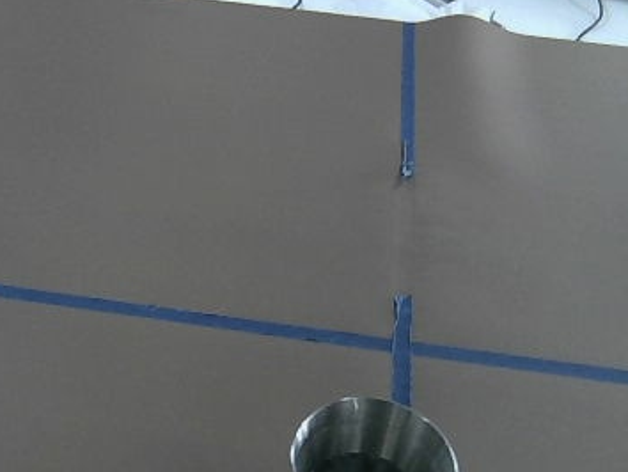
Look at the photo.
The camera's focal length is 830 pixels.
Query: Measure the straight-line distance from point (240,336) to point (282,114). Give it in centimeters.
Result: 23.1cm.
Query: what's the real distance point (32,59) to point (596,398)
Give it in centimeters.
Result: 47.7cm.
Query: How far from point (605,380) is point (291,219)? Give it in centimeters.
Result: 20.1cm.
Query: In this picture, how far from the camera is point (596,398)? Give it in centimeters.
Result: 41.7cm.
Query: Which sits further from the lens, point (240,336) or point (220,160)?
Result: Point (220,160).
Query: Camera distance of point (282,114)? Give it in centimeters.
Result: 61.0cm.
